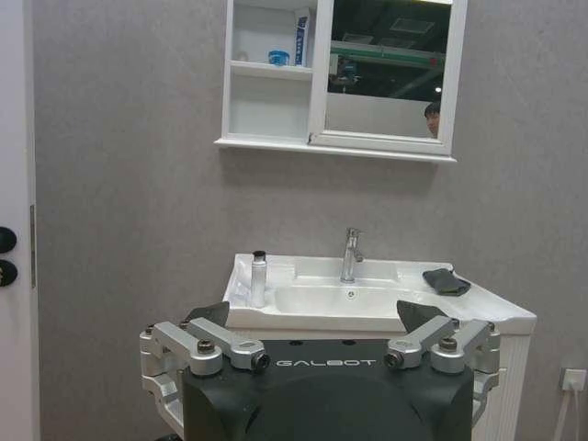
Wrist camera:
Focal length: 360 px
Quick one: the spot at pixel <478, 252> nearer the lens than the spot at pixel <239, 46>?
no

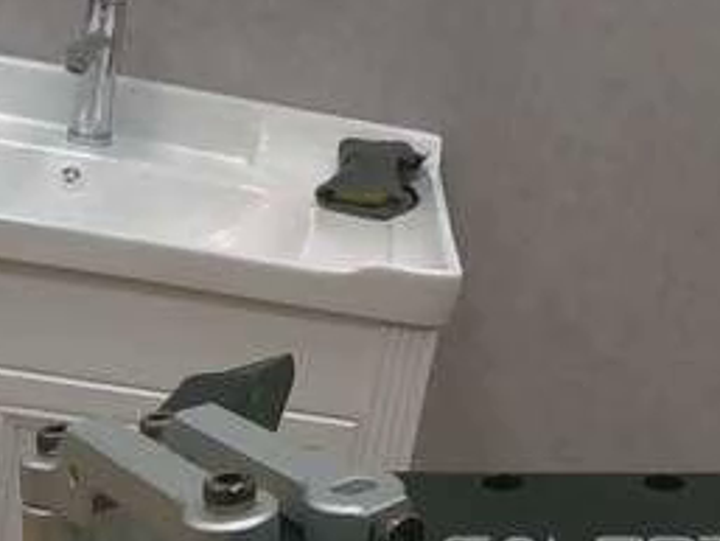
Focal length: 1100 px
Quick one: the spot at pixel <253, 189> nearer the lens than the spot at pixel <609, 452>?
yes

